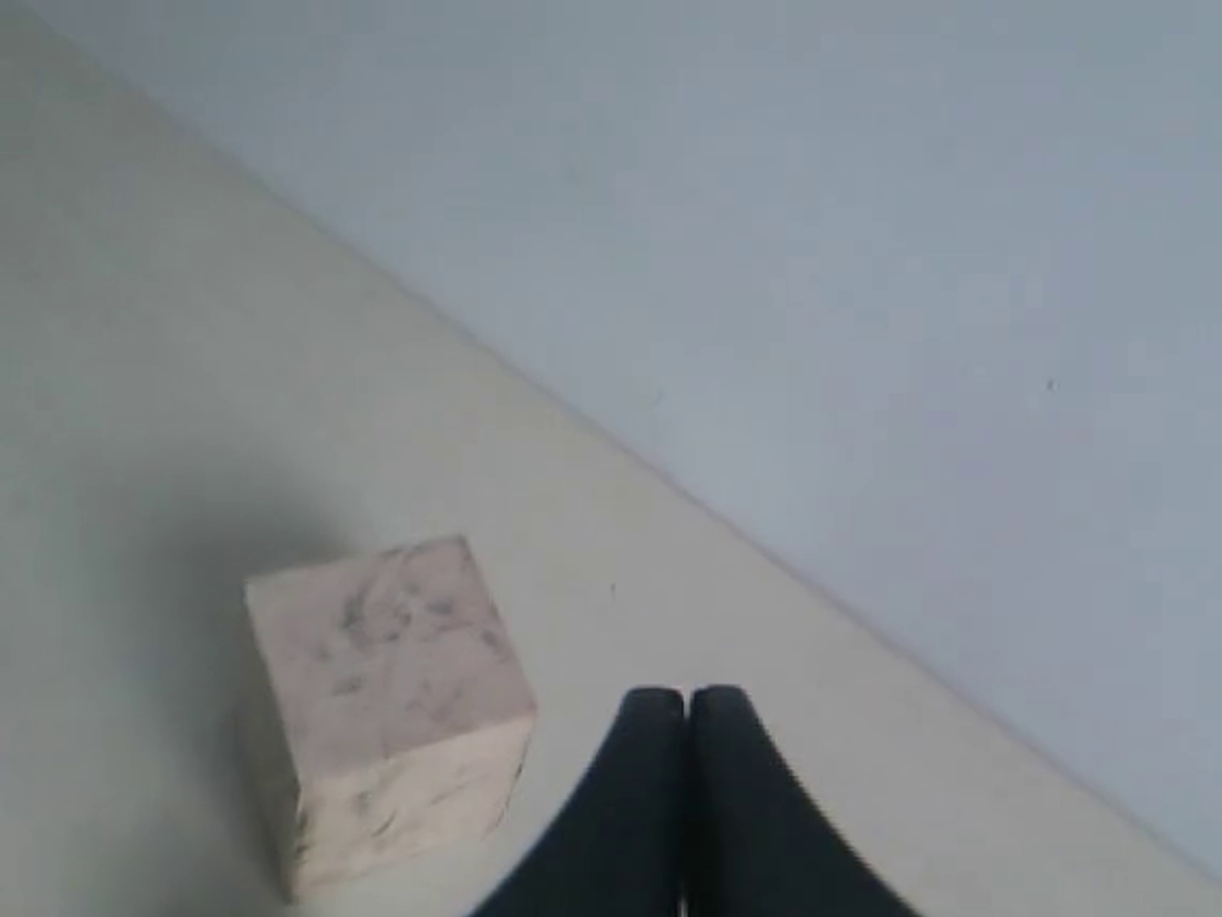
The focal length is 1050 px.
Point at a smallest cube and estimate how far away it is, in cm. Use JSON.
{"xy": [392, 715], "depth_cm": 33.5}
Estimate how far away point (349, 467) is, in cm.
50.0
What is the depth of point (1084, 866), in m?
0.45
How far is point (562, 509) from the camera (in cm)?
51.7
